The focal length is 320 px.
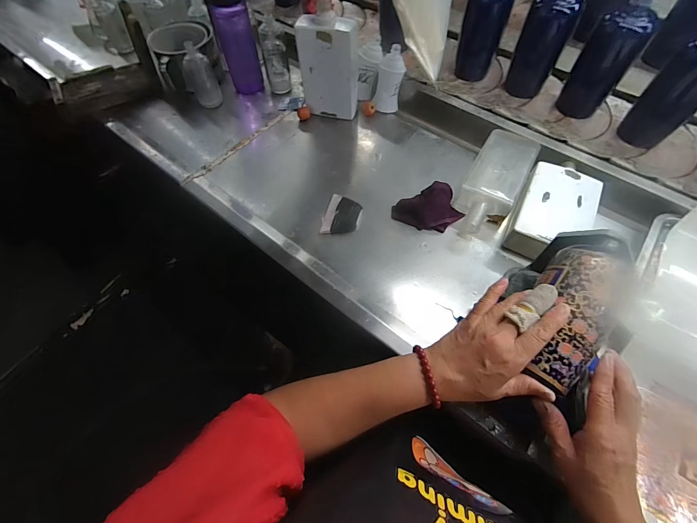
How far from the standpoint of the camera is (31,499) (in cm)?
81.1

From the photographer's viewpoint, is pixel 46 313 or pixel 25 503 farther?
pixel 46 313

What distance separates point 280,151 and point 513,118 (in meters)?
0.482

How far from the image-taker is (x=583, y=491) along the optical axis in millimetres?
296

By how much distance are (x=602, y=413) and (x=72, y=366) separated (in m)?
1.185

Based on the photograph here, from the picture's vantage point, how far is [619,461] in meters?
0.294

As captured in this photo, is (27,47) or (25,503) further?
(27,47)

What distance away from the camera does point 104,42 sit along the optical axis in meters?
0.850

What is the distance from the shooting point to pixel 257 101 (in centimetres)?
74.2

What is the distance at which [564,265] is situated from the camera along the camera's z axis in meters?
0.359

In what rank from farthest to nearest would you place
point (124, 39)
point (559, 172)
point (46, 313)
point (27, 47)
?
point (46, 313) → point (27, 47) → point (124, 39) → point (559, 172)

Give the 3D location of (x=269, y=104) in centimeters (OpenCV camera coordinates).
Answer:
(-18.3, -36.3, 74.2)

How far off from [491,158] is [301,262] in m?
0.380

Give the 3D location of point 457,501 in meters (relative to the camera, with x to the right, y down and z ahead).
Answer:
(0.095, 0.208, 0.279)

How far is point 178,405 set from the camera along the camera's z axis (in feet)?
2.979

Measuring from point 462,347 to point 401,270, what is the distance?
193 millimetres

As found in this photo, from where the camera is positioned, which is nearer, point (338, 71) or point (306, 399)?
point (306, 399)

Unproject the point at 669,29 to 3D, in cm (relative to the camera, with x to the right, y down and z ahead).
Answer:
(64.5, -46.7, 64.6)

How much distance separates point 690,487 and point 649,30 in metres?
0.633

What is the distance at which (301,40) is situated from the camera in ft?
1.902

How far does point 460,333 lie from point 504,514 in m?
0.163

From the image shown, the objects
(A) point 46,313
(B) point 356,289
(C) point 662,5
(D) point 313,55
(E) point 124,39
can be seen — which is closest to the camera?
(B) point 356,289

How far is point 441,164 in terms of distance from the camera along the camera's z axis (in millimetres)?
613
